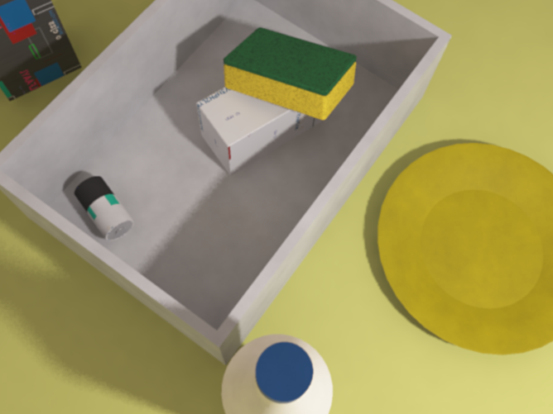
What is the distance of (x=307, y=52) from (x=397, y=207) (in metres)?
0.19

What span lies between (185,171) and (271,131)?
10.8cm

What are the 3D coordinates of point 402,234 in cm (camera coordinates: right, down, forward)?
(13.4, 2.9, 65.7)

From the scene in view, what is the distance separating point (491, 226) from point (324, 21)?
298mm

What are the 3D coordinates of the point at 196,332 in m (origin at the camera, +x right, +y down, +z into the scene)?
(-0.066, 0.104, 0.521)

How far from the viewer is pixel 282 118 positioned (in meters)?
0.64

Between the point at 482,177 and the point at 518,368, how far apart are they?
0.21 m

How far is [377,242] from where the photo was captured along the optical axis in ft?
2.11

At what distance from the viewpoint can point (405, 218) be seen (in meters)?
0.66

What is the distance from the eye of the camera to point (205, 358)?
61.7cm

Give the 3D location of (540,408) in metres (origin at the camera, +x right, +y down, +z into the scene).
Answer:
(0.260, 0.199, 0.609)

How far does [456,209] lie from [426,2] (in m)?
0.28

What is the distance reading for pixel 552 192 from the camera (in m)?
0.67

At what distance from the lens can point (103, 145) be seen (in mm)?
688

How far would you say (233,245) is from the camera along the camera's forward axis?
2.152 feet

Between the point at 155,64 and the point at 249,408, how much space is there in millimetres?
418

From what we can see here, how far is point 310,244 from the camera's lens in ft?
2.07

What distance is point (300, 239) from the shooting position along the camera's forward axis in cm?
53.8
